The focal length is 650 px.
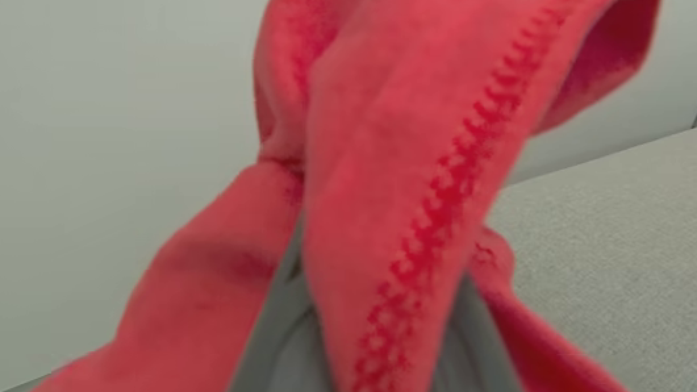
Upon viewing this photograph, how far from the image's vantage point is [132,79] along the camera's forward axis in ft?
1.977

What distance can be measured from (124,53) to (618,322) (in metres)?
0.479

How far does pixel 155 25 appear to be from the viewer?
1.927 feet

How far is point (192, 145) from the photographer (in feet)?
2.237

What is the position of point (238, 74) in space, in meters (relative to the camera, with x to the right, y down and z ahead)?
(-0.115, -0.127, 0.668)

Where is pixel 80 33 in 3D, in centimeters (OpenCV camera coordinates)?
(-23.1, -14.0, 55.2)

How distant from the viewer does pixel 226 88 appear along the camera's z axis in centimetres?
66.9

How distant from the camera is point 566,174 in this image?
68.7 centimetres

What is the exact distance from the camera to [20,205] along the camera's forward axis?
1.985ft

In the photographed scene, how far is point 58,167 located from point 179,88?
0.434 ft

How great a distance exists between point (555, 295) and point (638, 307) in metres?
0.064

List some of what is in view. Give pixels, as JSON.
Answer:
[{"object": "red cloth", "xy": [442, 115]}]

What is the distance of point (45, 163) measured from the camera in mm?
599

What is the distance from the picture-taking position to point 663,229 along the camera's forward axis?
0.586m
